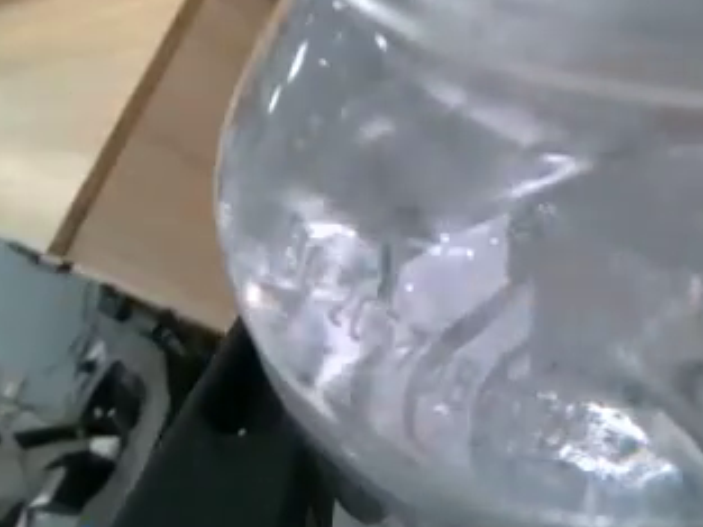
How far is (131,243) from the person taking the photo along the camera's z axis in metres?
0.77

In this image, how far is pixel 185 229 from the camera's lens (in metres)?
0.80

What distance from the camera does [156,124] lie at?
76.3 cm

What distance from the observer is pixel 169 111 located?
768 mm
